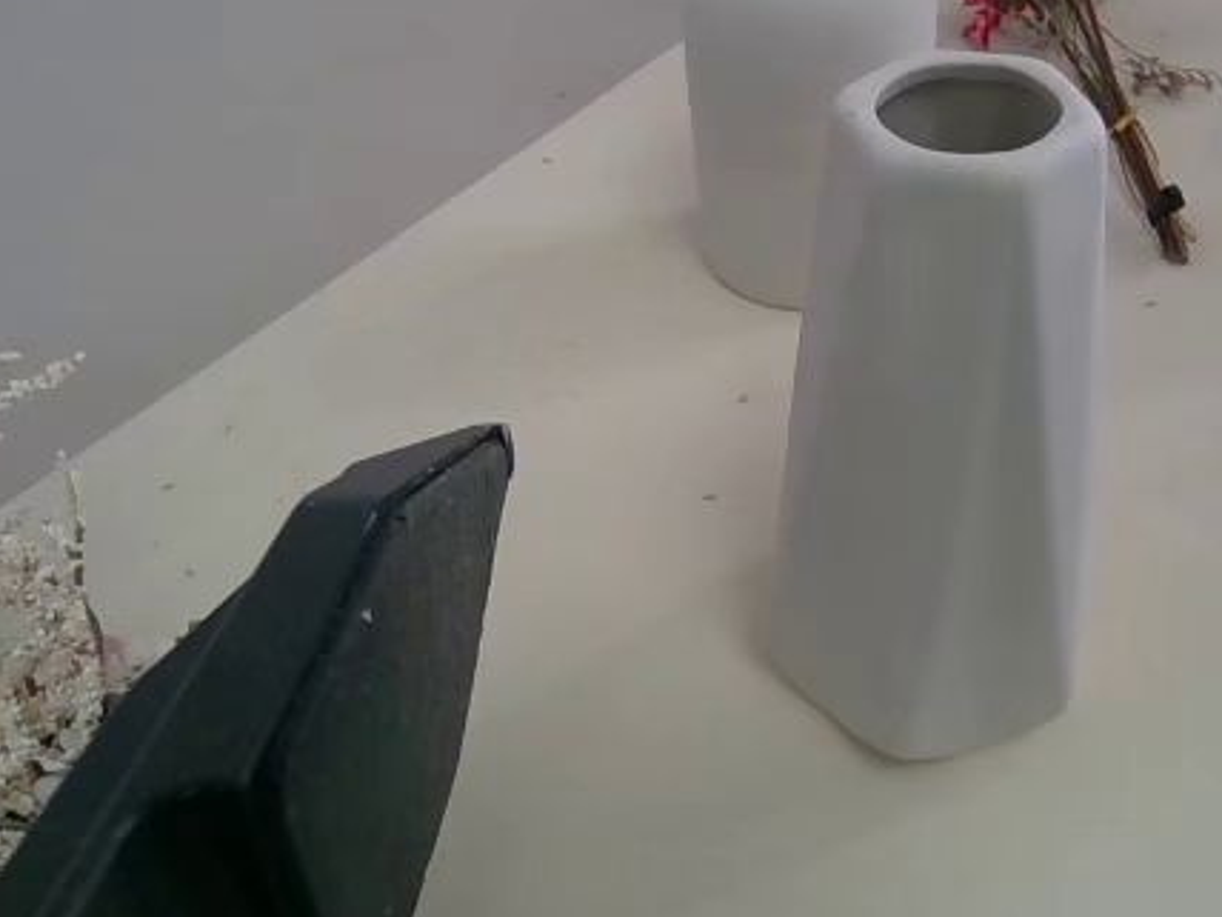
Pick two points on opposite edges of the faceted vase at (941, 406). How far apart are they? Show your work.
Actual size ≈ 5.5 cm
Opposite edges: (794, 389), (1094, 424)
Size in pixels = √((1094 - 794)² + (424 - 389)²) = 302 px
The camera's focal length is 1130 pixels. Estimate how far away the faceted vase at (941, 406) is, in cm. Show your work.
Depth = focal length · actual size / size in pixels = 1130 · 5.5 / 302 = 20.6 cm
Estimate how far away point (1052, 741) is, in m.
0.248
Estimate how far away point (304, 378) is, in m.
0.349
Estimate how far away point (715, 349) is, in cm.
35.0
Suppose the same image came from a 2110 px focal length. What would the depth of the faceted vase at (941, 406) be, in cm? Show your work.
Depth = focal length · actual size / size in pixels = 2110 · 5.5 / 302 = 38.4 cm
